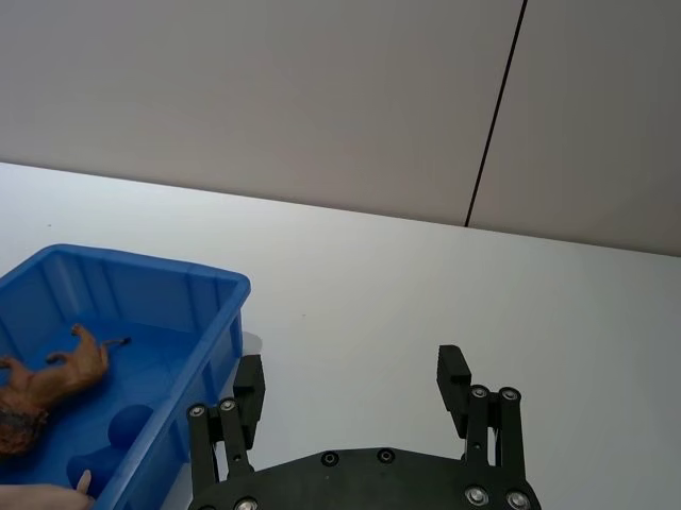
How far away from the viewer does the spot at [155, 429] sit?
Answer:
8.7 in.
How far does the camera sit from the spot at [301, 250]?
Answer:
19.2 in.
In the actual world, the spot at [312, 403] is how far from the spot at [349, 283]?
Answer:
5.9 in.
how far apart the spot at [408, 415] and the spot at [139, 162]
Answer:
19.9 in.
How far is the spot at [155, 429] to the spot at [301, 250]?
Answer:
11.4 in.
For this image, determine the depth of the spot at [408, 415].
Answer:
12.6 in.
